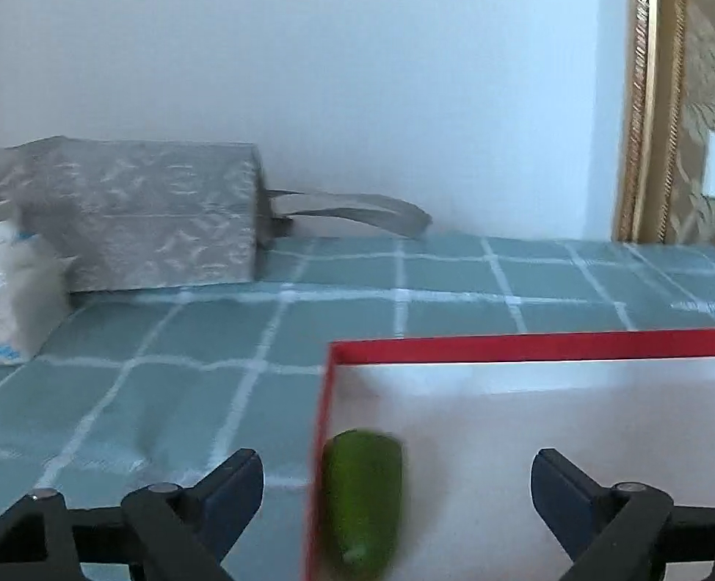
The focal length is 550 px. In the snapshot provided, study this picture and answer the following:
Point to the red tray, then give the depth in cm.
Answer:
(559,344), 30.8 cm

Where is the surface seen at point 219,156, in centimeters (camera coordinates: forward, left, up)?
(43.6, 11.4, 11.1)

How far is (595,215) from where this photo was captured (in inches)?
27.70

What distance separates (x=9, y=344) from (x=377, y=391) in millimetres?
265

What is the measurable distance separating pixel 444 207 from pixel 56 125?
595 mm

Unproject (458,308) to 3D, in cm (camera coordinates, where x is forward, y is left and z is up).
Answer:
(42.2, -7.8, -1.4)

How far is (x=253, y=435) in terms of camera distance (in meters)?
0.279

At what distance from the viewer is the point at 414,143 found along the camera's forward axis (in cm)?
72.4

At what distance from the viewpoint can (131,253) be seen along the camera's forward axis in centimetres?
44.5

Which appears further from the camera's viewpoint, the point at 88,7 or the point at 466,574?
the point at 88,7

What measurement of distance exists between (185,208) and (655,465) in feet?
1.297

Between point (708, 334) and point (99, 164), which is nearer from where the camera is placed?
point (708, 334)

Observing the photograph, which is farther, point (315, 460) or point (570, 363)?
point (570, 363)

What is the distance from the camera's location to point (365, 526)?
0.185 meters

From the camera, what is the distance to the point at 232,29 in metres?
0.673

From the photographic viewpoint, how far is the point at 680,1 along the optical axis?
0.536 metres

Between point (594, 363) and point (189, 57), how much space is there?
2.126ft

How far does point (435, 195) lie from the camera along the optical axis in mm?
748
